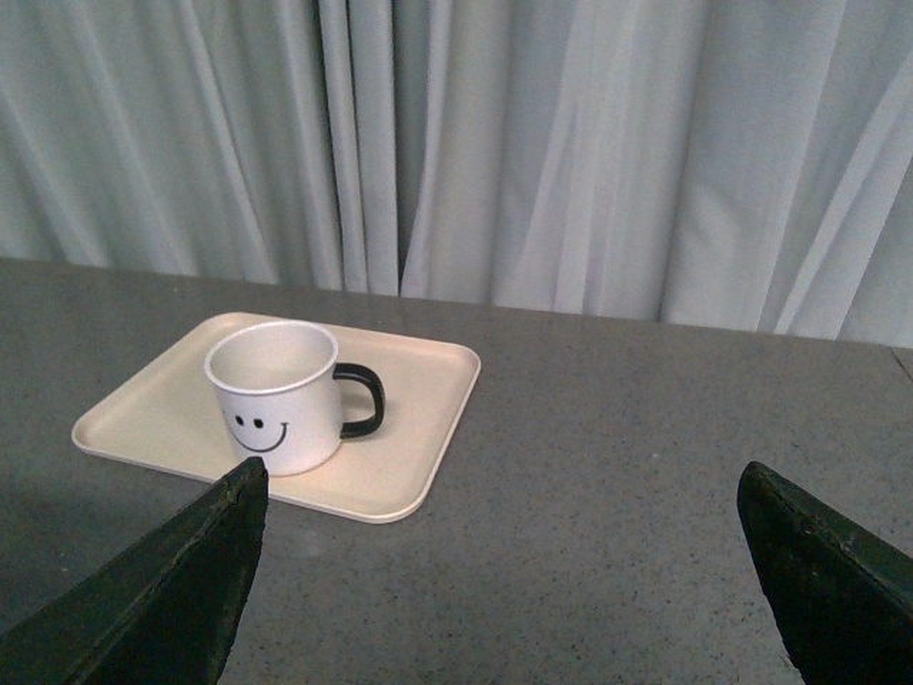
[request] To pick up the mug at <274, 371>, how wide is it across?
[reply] ~10.2 centimetres
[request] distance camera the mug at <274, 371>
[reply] ~46.3 centimetres
